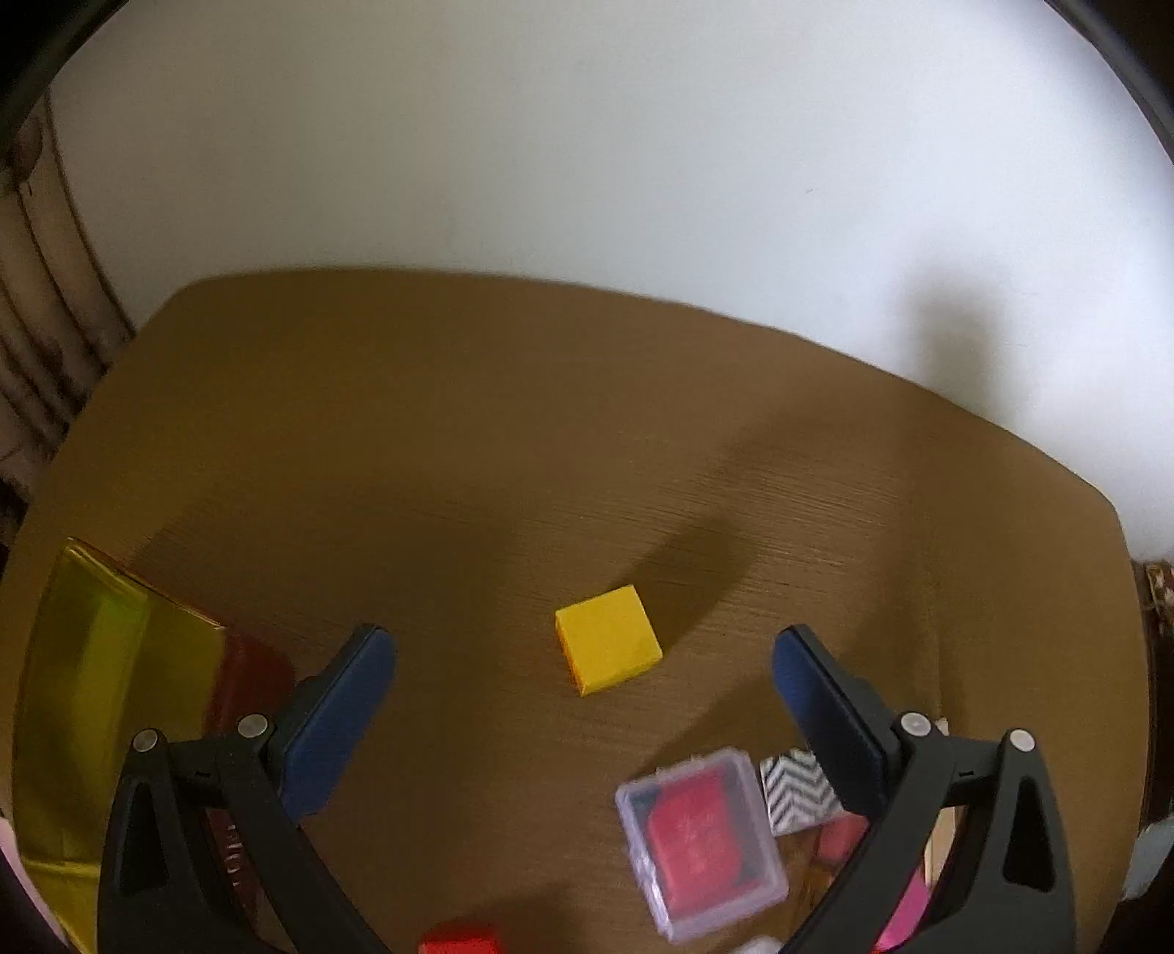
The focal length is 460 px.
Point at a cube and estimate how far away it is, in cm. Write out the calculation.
Pixel: (605, 634)
Opposite edges: (566, 655), (649, 623)
Apparent size = sqrt((649 - 566)**2 + (655 - 623)**2) = 89 px
Physical size ~ 3.4 cm
Depth = focal length * physical size / apparent size = 460 * 3.4 / 89 = 17.6 cm
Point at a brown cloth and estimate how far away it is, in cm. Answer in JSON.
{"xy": [438, 459], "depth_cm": 23.1}
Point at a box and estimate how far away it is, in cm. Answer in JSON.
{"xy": [703, 849], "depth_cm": 13.4}
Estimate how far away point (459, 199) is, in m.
0.28
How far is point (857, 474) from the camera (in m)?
0.24
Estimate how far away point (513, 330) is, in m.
0.29
